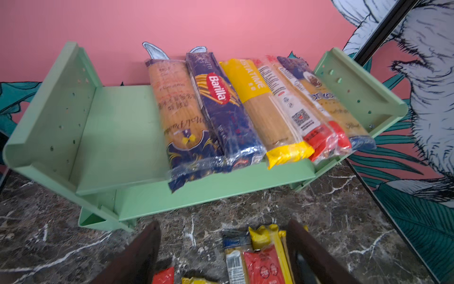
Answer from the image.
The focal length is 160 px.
How much more forward travel do the fingers need to be level with the blue-ended pack seen at (176, 110)?
=> About 17.7 cm
Is the blue-ended pack seen at (176, 110) sitting left or right of the fingertips?
=> Left
Before grasping, in my camera's picture, do I need to go up or down to point straight at the blue-ended pack seen at (176, 110)?
=> Up
